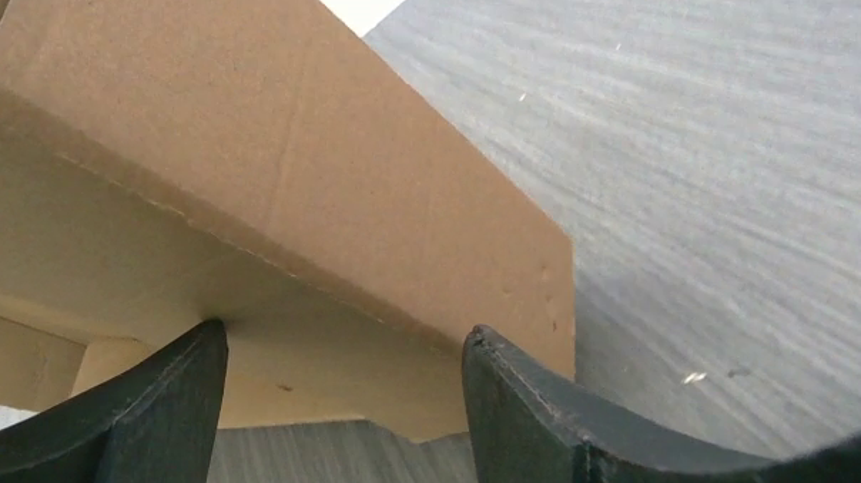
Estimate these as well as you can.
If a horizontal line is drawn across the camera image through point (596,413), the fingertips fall above it.
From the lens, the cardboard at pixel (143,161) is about 9.7 centimeters away.
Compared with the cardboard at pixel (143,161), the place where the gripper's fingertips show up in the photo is lower.
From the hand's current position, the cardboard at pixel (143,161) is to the left.
